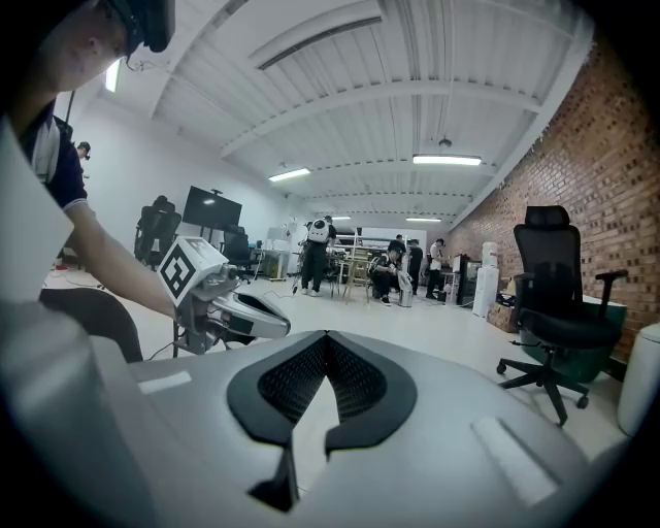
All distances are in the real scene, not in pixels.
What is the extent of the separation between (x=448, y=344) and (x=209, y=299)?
1647mm

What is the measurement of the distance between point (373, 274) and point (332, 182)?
283.8 cm

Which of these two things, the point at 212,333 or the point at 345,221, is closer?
the point at 212,333

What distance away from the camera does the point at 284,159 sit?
3224 millimetres

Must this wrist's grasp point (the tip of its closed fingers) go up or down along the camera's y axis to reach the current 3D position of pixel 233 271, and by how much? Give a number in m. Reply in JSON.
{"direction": "up", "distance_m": 0.032}

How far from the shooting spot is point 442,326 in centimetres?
154.8

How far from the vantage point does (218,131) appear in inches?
86.67

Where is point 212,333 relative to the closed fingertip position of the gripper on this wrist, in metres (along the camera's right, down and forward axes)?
(-0.160, 0.055, 0.074)

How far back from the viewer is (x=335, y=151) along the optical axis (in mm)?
2847

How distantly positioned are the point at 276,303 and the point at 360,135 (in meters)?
3.08

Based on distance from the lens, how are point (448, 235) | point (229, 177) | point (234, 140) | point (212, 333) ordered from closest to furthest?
point (212, 333) < point (234, 140) < point (229, 177) < point (448, 235)

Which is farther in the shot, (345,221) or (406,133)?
(345,221)

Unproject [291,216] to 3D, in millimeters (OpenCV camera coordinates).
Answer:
(-1302, -1457, 5157)

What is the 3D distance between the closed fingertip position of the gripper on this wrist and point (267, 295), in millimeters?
2355

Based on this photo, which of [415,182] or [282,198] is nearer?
[415,182]

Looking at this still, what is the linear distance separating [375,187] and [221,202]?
3871 mm

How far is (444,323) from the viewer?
1.67m

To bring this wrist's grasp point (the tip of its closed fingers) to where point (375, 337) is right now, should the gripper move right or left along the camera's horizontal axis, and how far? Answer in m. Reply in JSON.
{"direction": "right", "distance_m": 0.405}

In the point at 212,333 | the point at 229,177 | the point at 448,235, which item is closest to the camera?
the point at 212,333

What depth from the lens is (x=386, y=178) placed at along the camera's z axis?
3.58 m

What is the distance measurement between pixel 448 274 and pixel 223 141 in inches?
244.27

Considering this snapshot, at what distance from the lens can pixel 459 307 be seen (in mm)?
2616

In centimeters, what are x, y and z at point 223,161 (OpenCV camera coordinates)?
(-253.7, -232.6, 294.3)

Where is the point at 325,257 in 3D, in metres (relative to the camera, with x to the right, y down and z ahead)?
(-0.071, -0.022, 2.752)

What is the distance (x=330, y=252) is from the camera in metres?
2.93

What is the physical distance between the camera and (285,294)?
8.027ft

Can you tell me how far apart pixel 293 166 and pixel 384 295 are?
3.60 m
